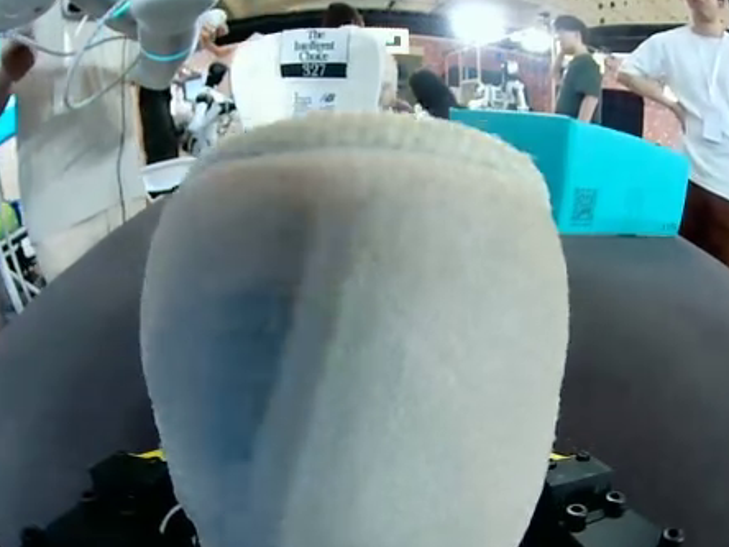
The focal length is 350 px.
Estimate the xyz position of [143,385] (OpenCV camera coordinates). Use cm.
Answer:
(-12.9, 6.2, 16.4)

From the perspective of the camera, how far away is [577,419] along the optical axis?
0.442 feet

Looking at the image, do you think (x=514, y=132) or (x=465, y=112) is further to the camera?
(x=465, y=112)

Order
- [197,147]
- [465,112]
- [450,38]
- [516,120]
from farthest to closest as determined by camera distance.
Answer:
[450,38], [197,147], [465,112], [516,120]

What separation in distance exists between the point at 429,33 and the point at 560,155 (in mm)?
5473

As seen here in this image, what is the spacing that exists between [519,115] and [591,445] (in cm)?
42.1

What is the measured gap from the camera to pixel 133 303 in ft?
0.83

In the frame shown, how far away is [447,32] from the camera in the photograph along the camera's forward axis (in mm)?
4216

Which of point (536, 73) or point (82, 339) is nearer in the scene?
point (82, 339)

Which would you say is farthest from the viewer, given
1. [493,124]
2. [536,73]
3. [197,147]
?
[536,73]

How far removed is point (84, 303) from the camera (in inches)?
10.25

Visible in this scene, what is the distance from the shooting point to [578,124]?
0.31 m

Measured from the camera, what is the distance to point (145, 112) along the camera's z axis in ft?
6.36

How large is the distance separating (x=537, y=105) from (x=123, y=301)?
5.28 m

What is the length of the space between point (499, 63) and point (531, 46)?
24.00 inches

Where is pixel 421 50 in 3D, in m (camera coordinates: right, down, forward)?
(0.892, -3.507, 4.536)

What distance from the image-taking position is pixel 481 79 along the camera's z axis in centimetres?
420.5

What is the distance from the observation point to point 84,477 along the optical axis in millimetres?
102

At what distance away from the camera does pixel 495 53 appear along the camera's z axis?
3.98 metres

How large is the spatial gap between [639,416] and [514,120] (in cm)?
41.0

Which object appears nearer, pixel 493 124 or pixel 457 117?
pixel 493 124

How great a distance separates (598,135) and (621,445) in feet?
1.14

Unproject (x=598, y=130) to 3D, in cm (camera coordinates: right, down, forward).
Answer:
(27.0, -17.5, 31.1)
